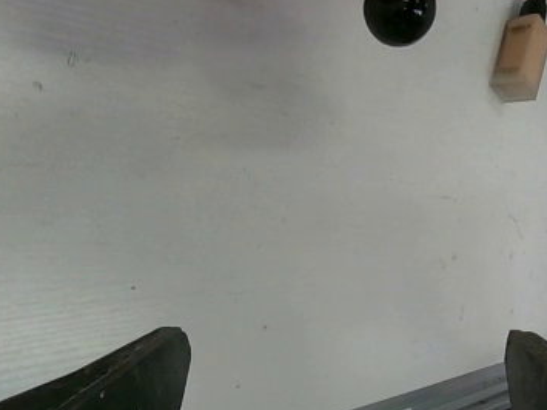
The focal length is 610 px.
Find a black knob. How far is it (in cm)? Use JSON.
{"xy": [399, 3], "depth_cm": 24.4}
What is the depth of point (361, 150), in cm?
41.1
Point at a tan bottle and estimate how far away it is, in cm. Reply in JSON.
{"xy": [526, 42], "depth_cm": 51.4}
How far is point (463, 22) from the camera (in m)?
0.484
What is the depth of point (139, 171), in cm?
29.4
